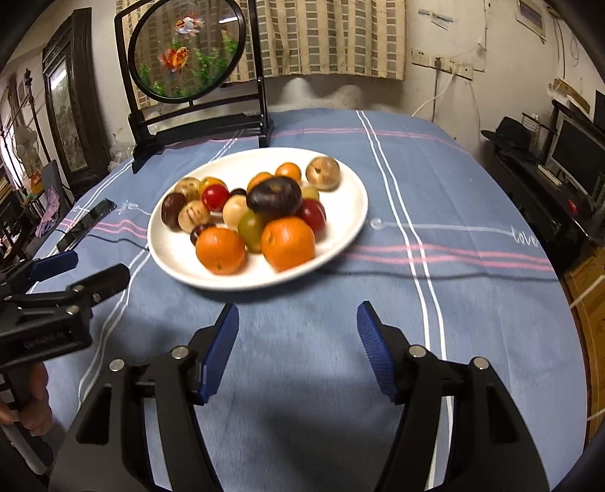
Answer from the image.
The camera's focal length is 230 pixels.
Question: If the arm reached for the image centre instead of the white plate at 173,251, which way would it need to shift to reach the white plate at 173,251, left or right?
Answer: Left

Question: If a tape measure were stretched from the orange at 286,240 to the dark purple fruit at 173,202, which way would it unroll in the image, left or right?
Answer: Left

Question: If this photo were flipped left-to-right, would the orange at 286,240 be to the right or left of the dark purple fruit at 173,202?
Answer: Left

